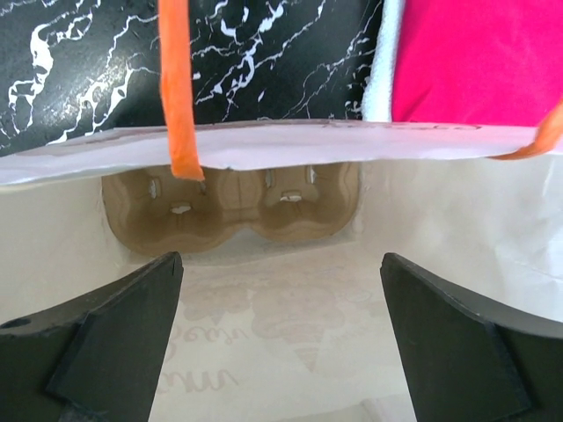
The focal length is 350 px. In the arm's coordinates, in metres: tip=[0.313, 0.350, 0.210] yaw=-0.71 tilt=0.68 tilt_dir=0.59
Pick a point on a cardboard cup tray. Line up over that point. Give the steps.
Cardboard cup tray: pixel (233, 207)
Going straight down, the gripper lands at: (244, 199)
Offset right in the image ≈ -0.010 m
Offset up in the image ≈ -0.006 m
Image right, in the arm's axes = (cos(yaw), sin(yaw)) = (cos(-0.71), sin(-0.71)) = (0.758, -0.652)
Image up, in the arm's axes = (-sin(yaw), cos(yaw)) = (0.652, 0.758)
Move = offset right * image right + offset up * image up = -0.010 * (0.758, -0.652) + (-0.006) * (0.652, 0.758) = (-0.011, 0.002) m
New position = tip + move = (0.313, 0.350) + (-0.011, 0.002) = (0.302, 0.352) m
Distance to move = sqrt((-0.011)^2 + 0.002^2) = 0.011 m
Lined up before moving (within 0.02 m)? 0.011 < 0.02, so yes
